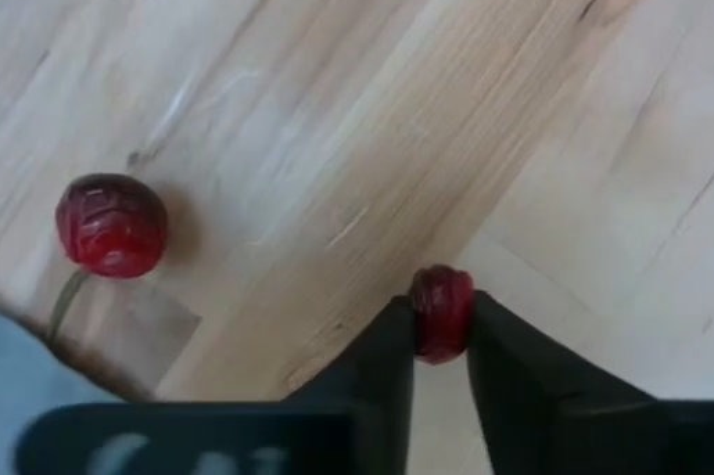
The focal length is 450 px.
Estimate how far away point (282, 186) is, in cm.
11.2
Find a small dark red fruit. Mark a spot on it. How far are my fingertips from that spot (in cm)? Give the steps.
Where the fingertips would meet: pixel (437, 313), depth ≈ 11.0 cm
Small dark red fruit: pixel (111, 218), depth ≈ 9.4 cm
Ahead = object depth − fingertip depth = 9.4 − 11.0 = -1.6 cm
Right of the fingertips ≈ -7.0 cm
Down from the fingertips ≈ -2.3 cm
Distance = √(ahead² + right² + down²) = √((-1.6)² + (-7.0)² + (-2.3)²) = 7.5 cm
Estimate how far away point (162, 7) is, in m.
0.11
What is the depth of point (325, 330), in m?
0.12
